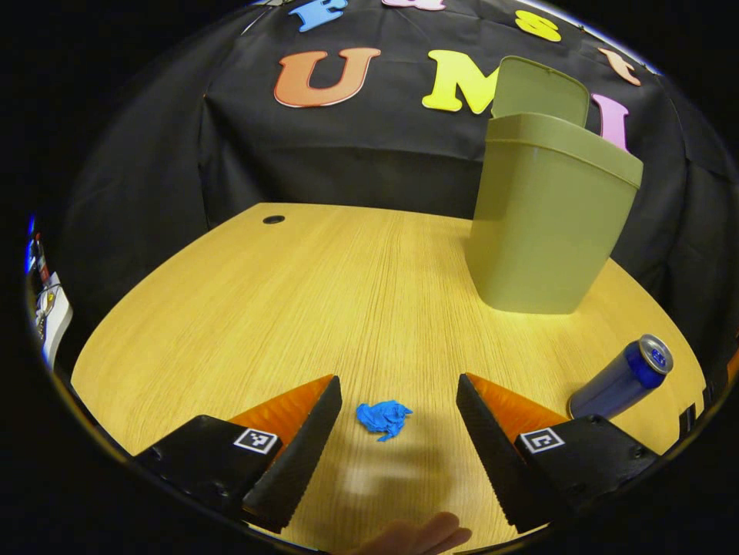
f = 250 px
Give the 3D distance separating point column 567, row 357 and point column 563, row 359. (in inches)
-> 0.4 in
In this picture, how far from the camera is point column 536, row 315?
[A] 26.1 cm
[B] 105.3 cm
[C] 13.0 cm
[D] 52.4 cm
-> [A]
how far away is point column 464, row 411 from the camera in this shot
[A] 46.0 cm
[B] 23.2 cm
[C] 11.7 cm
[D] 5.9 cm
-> [C]
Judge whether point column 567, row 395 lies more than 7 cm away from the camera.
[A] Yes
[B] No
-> [A]
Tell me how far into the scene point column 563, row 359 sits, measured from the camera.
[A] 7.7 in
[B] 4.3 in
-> [A]
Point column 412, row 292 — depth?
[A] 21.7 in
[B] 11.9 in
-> [B]
